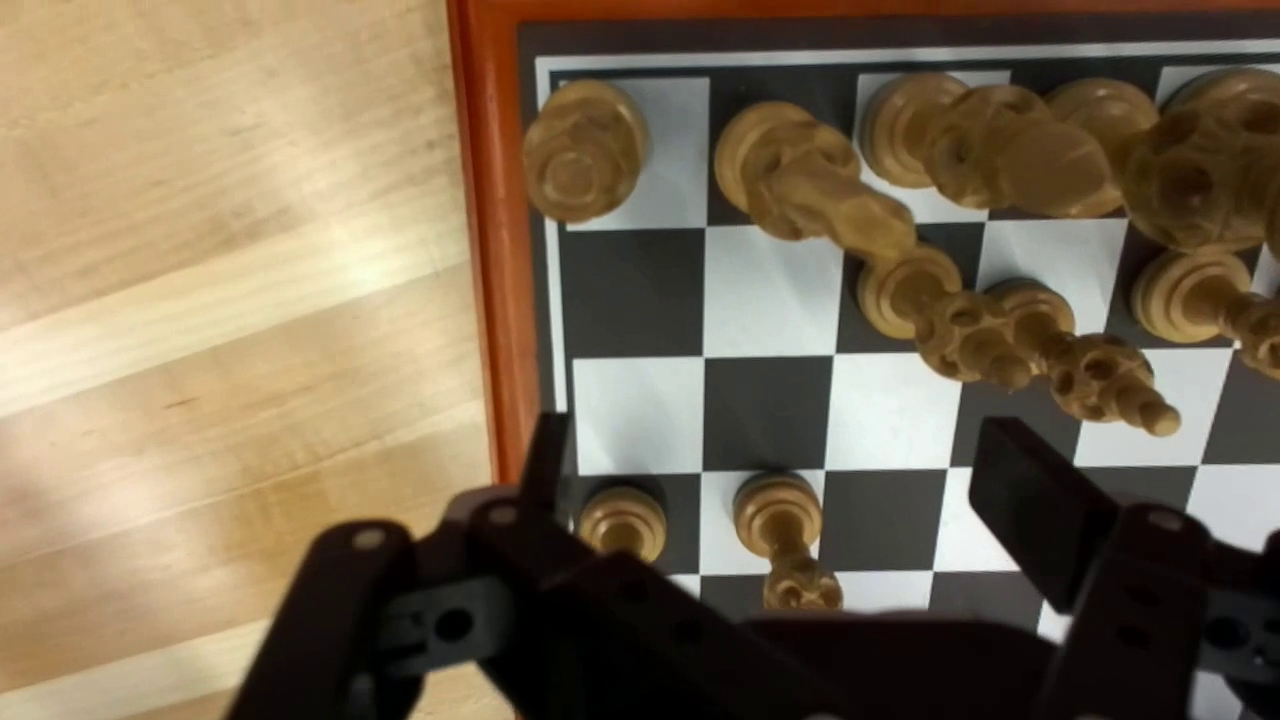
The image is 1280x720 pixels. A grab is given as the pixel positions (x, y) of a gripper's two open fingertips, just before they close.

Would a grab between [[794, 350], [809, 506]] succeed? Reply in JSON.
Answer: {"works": false, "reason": "finger_hits_object"}

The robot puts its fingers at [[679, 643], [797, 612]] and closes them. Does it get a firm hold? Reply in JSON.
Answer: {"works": false, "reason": "misses"}

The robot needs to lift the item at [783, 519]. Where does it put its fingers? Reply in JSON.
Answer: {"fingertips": [[726, 553], [849, 513]]}

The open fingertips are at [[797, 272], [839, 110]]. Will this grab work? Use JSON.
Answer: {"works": true}

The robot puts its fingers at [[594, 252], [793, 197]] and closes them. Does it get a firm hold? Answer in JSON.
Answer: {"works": false, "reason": "finger_hits_object"}

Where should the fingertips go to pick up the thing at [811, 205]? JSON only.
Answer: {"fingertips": [[753, 266], [864, 111]]}

